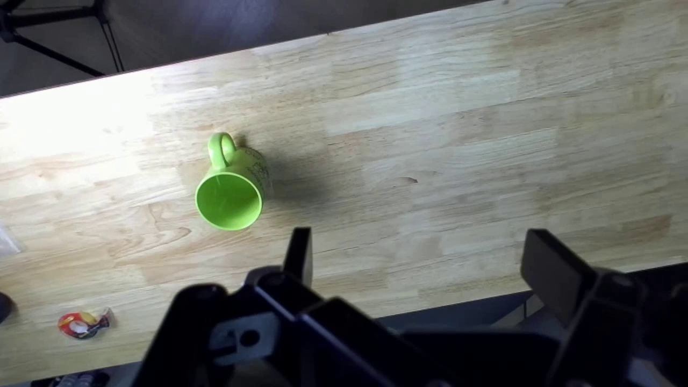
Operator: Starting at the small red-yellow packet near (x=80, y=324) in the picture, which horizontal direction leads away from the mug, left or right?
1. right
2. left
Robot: 2.
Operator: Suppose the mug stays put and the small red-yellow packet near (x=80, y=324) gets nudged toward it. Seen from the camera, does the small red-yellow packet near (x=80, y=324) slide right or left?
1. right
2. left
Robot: 1.
